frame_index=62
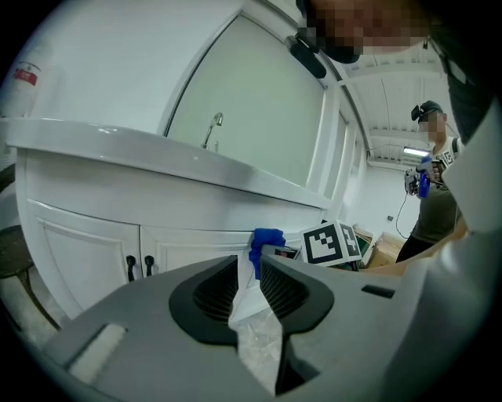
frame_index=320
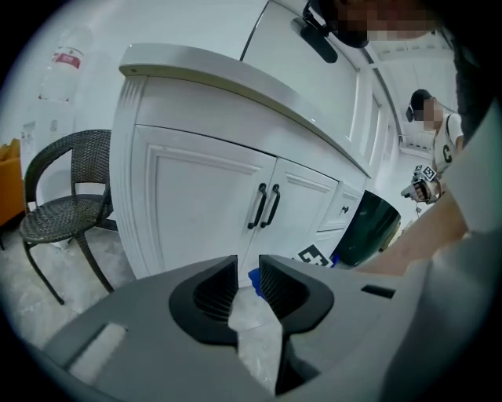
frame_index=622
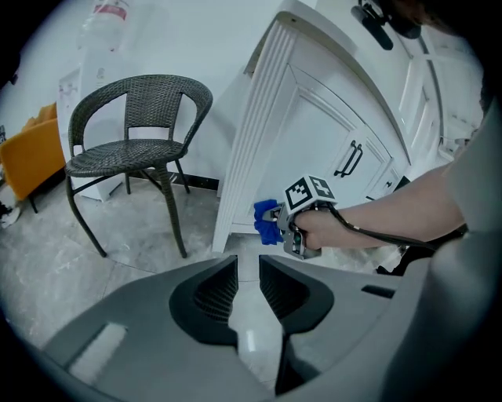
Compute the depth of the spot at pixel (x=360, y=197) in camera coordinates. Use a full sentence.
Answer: In this image, the depth of the spot at pixel (x=360, y=197) is roughly 44.3 cm.
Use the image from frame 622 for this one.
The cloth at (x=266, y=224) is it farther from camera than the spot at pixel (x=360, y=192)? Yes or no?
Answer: no
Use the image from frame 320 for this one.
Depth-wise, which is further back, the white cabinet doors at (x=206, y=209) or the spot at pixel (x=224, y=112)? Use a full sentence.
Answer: Between the white cabinet doors at (x=206, y=209) and the spot at pixel (x=224, y=112), the one lying at greater depth is the white cabinet doors at (x=206, y=209).
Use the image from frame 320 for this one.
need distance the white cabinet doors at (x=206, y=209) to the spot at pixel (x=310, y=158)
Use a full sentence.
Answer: The spot at pixel (x=310, y=158) lies at a distance from the white cabinet doors at (x=206, y=209) of about 29.6 cm.
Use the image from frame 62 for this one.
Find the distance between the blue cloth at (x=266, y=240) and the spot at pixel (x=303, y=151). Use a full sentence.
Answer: A straight line from the blue cloth at (x=266, y=240) to the spot at pixel (x=303, y=151) would be 138.7 cm long.
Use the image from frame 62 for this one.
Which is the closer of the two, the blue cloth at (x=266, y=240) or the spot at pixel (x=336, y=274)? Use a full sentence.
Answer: Looking at the blue cloth at (x=266, y=240) and the spot at pixel (x=336, y=274), the camera sits closer to the spot at pixel (x=336, y=274).
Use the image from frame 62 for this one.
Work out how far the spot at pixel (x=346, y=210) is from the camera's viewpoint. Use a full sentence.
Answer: From the lens, the spot at pixel (x=346, y=210) is about 243.2 cm away.
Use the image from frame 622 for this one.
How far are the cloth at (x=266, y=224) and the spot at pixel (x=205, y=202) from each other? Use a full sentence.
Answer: Between the cloth at (x=266, y=224) and the spot at pixel (x=205, y=202), the distance is 52.1 cm.
